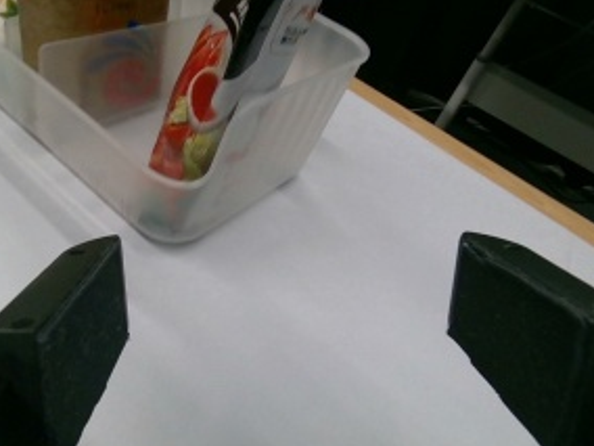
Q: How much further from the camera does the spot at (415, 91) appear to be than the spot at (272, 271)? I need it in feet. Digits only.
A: 6.1
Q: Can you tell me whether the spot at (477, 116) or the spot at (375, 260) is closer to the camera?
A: spot at (375, 260)
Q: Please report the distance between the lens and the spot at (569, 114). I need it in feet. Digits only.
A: 5.1
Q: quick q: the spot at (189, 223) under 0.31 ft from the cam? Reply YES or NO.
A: NO.
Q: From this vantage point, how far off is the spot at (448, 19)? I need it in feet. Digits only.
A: 6.3
